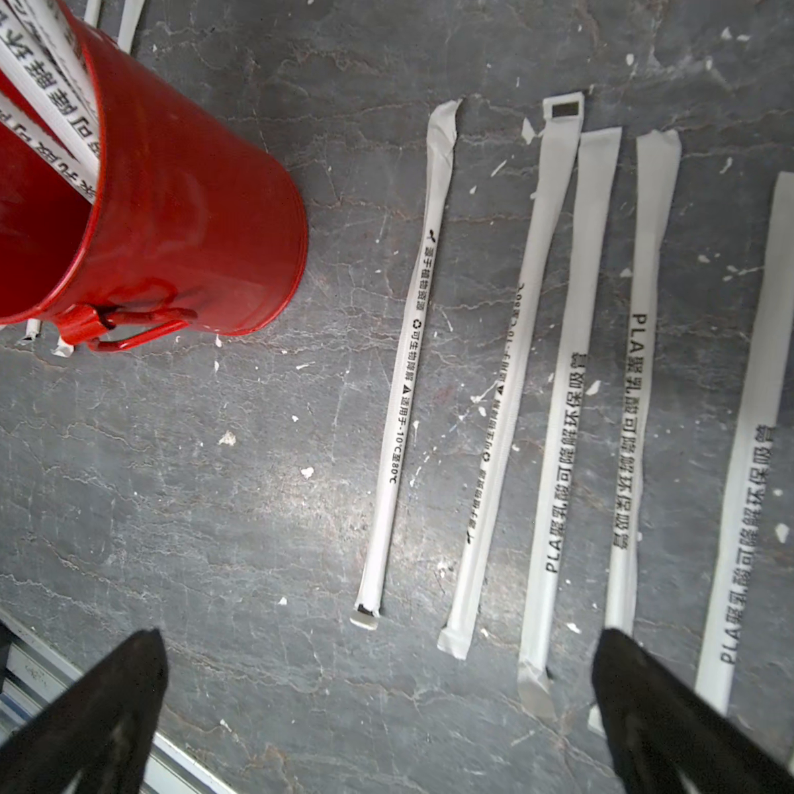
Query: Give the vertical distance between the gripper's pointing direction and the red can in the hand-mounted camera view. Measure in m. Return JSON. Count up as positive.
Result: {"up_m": 0.062}
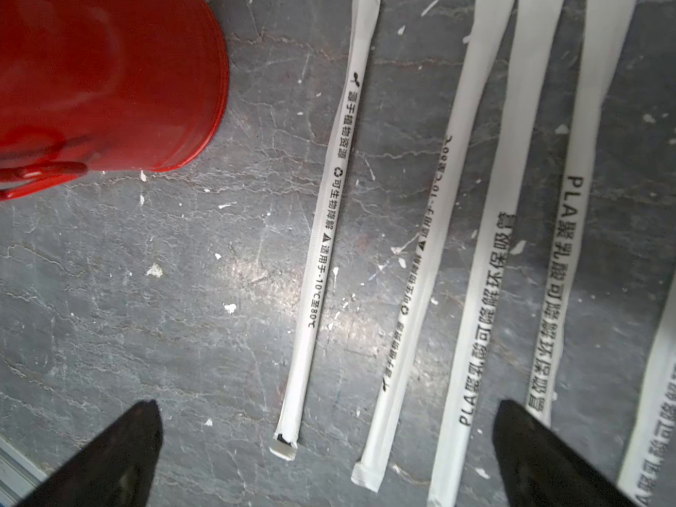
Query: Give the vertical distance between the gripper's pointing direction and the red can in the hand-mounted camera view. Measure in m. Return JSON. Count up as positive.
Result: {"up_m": 0.083}
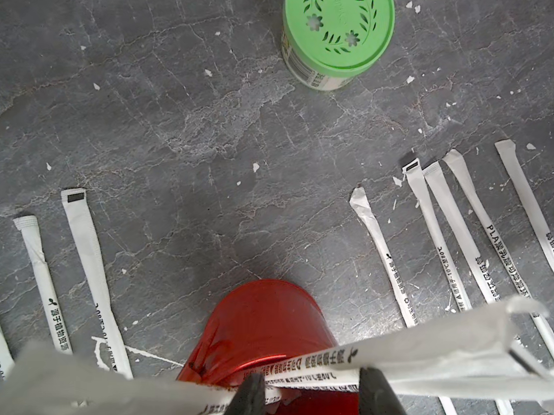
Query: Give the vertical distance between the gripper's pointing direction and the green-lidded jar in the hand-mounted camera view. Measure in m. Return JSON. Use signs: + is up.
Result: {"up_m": 0.100}
